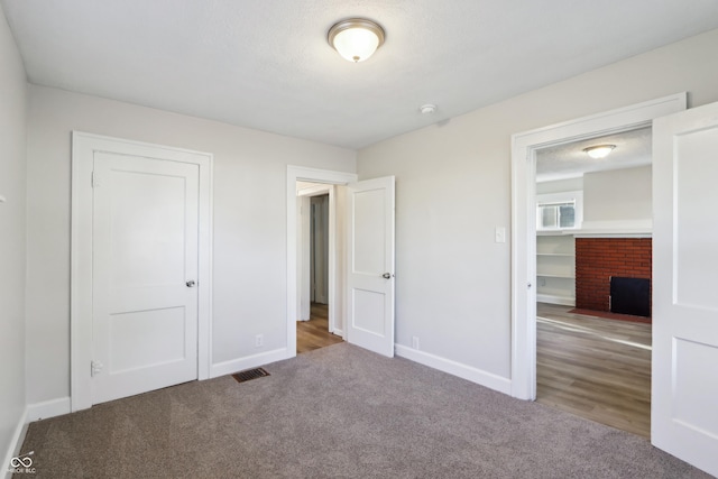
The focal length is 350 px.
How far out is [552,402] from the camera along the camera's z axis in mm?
2730

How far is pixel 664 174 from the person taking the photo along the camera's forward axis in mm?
1989

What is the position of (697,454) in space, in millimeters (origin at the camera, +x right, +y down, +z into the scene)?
(1839, 1171, 1881)

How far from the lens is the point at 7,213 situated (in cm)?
186

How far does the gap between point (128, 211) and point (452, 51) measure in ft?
8.84

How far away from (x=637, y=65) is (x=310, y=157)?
9.53 ft

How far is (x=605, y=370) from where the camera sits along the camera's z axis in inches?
133

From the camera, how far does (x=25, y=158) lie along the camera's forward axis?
2.35 metres

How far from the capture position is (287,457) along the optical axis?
6.66ft

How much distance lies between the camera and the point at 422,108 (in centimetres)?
297

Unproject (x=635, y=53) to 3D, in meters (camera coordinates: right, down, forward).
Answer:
(1.72, -1.16, 2.15)

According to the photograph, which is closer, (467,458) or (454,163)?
(467,458)

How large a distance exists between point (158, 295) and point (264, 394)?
1224mm

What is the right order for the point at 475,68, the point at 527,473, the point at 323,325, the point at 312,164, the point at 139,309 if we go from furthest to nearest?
1. the point at 323,325
2. the point at 312,164
3. the point at 139,309
4. the point at 475,68
5. the point at 527,473

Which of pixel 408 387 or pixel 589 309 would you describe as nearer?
pixel 408 387

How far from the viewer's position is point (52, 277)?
8.23 ft

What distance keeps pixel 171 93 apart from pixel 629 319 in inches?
269

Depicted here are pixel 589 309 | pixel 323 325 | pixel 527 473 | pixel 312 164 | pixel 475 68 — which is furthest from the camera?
pixel 589 309

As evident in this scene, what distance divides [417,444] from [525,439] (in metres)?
0.70

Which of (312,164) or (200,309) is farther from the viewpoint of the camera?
(312,164)

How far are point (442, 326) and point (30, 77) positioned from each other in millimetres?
3771

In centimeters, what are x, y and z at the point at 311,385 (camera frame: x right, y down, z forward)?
(-42, 128, 303)

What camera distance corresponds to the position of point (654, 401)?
207 cm
